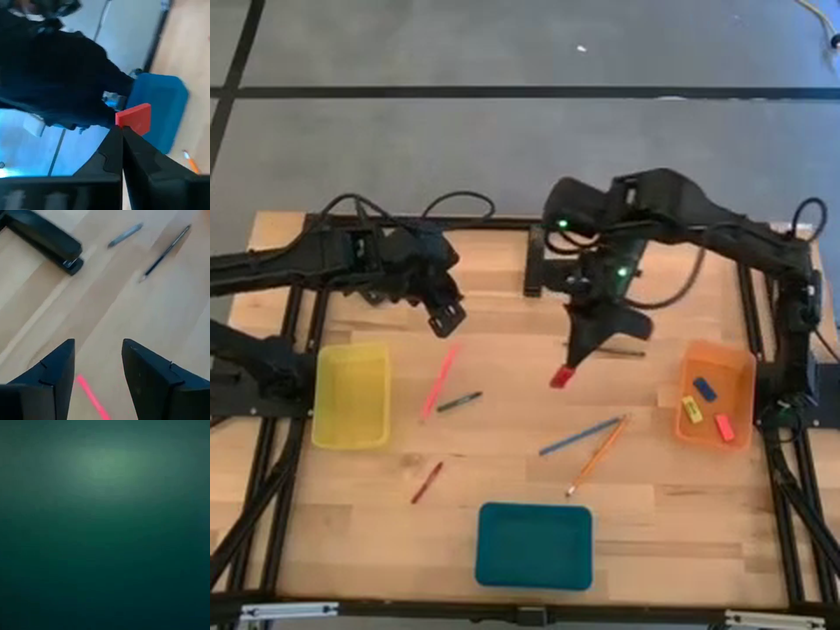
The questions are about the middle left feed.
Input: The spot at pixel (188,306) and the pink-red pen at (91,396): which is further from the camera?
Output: the spot at pixel (188,306)
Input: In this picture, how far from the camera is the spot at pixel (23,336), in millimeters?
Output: 276mm
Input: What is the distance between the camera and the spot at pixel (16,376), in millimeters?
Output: 260mm
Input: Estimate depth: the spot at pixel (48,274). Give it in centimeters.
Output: 31cm
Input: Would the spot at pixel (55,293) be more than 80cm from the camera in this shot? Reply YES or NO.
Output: NO
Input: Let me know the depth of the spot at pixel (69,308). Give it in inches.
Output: 12in
